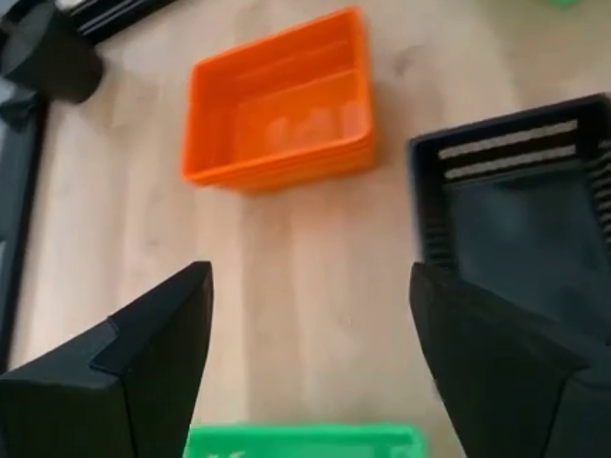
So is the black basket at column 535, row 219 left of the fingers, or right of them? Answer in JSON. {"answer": "right"}
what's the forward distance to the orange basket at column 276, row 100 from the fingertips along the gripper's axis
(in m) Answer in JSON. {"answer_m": 0.336}
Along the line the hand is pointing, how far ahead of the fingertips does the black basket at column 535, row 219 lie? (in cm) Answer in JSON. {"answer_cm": 17.6}
